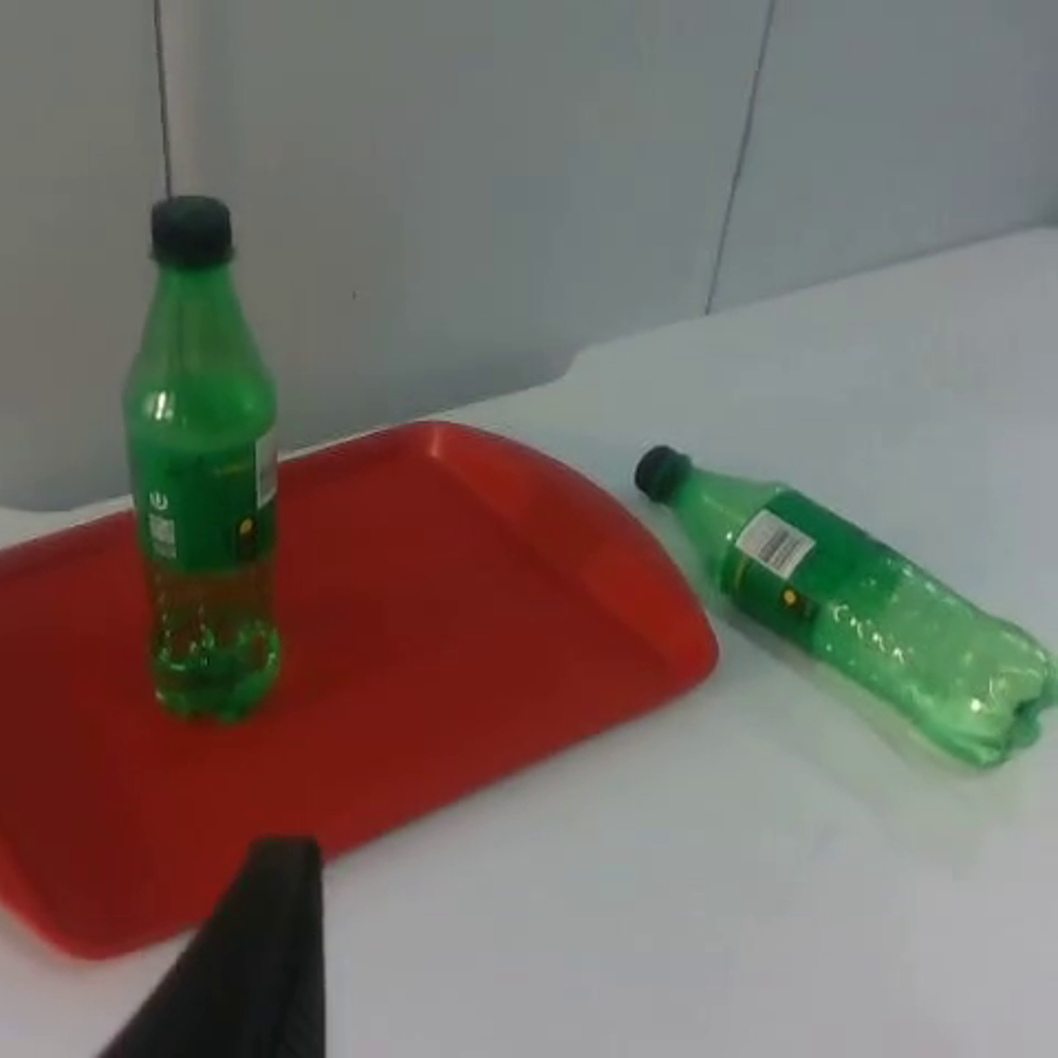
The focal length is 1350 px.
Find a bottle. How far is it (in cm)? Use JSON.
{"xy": [973, 682], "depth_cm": 60.2}
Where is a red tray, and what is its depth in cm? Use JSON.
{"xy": [481, 616], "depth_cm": 68.7}
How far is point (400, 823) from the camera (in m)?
0.577
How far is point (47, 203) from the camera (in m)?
0.665
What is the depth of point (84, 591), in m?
0.686
